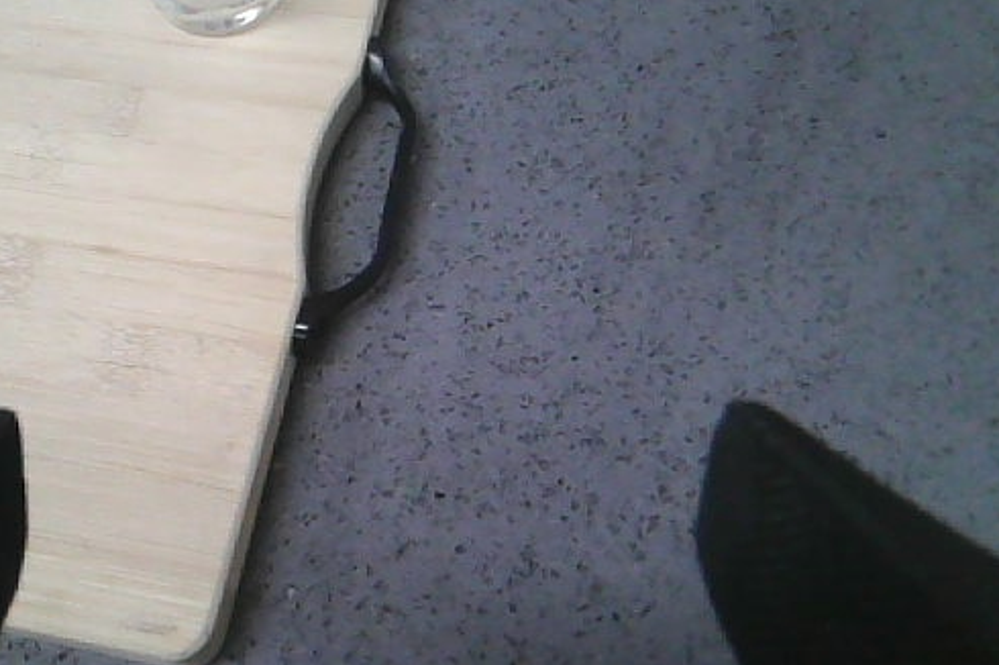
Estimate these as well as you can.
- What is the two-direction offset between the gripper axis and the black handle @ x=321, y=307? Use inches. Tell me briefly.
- It's 0.6 inches left and 2.0 inches down.
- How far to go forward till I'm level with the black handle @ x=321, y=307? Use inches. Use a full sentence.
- Measured along the approach axis, the fingertips are short of the black handle @ x=321, y=307 by 5.8 inches.
